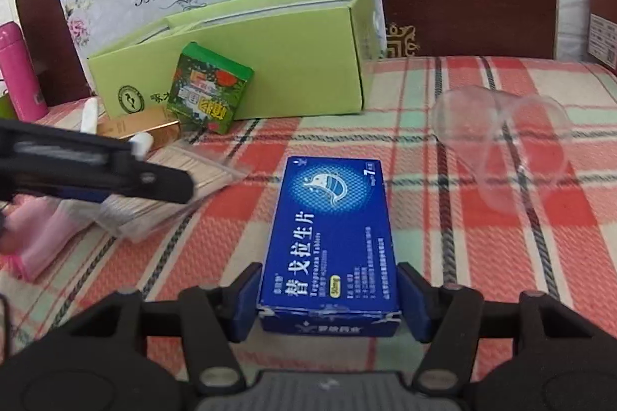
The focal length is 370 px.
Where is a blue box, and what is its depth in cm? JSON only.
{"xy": [328, 272], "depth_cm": 13.0}
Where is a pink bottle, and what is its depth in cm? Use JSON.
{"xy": [25, 94], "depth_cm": 48.2}
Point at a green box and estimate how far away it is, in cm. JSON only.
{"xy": [208, 85], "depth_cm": 27.9}
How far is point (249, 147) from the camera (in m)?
0.28
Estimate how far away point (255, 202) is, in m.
0.23
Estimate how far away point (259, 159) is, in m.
0.27
